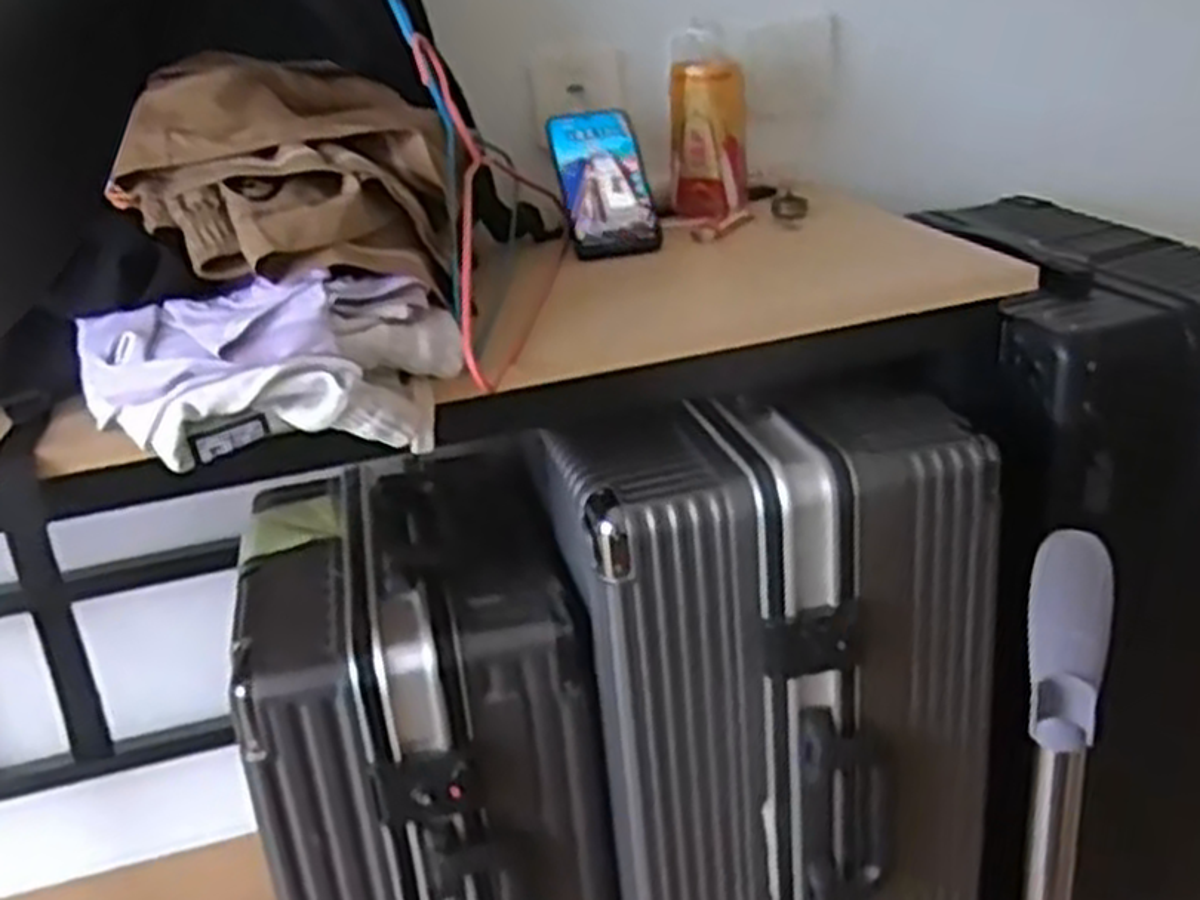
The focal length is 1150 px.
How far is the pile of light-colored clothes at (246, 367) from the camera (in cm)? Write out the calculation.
Opposite edges: (82, 384), (461, 353)
Real span across the line of sight ≈ 23.3 cm
Apparent span = √((461 − 82)² + (384 − 353)²) = 380 px
Depth = focal length × real span / apparent span = 1150 × 23.3 / 380 = 70.5 cm
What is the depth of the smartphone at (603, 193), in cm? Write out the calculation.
Opposite edges: (585, 111), (622, 256)
Real span across the line of sight ≈ 13.1 cm
Apparent span = √((622 − 585)² + (256 − 111)²) = 150 px
Depth = focal length × real span / apparent span = 1150 × 13.1 / 150 = 100.4 cm
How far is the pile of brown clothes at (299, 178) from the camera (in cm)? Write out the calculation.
Opposite edges: (104, 188), (448, 221)
Real span across the line of sight ≈ 23.5 cm
Apparent span = √((448 − 104)² + (221 − 188)²) = 346 px
Depth = focal length × real span / apparent span = 1150 × 23.5 / 346 = 78.1 cm
